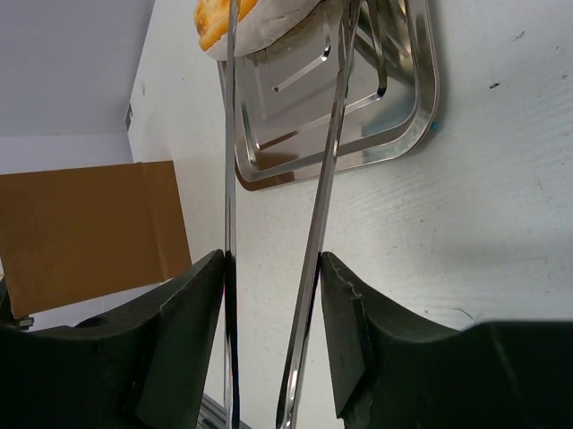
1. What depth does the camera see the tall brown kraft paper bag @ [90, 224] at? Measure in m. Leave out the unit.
0.554
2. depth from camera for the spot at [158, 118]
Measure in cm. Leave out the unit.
67.7
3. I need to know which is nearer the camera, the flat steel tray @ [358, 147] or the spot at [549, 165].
spot at [549, 165]
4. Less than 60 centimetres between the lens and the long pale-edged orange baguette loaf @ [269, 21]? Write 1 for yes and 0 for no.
1
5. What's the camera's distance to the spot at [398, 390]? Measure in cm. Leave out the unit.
5.7
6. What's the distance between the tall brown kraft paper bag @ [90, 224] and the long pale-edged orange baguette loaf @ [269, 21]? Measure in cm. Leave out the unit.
44.4
